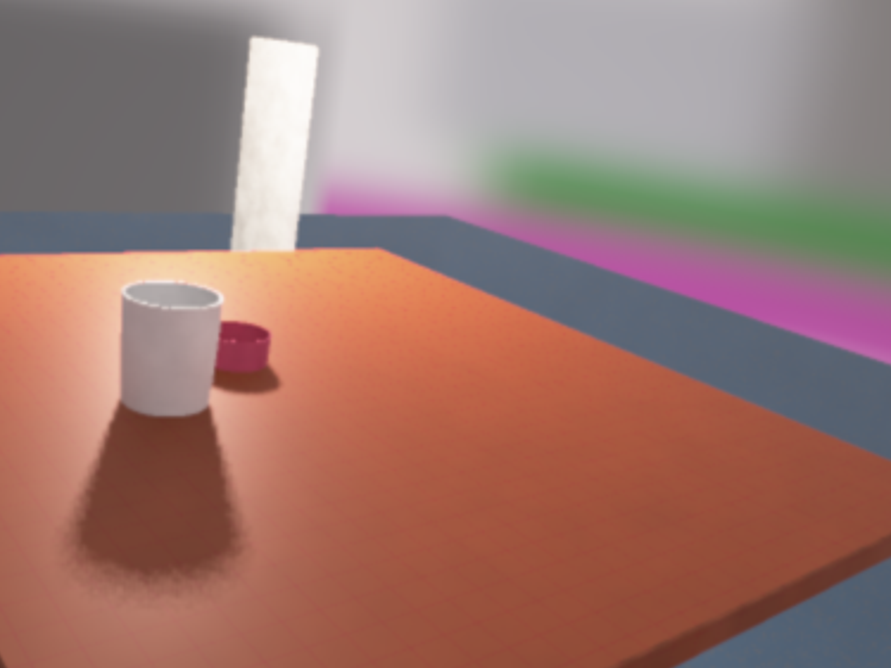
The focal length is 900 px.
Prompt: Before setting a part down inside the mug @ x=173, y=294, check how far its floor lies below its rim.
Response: 10.4 centimetres.

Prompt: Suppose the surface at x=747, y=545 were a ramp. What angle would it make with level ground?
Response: 0°.

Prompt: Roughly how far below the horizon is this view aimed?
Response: 16°.

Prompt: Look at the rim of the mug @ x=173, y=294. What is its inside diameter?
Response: 9.0 centimetres.

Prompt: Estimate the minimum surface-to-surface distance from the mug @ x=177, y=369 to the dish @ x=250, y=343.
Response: 3.8 centimetres.

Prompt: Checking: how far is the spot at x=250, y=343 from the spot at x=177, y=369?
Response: 15.8 centimetres.

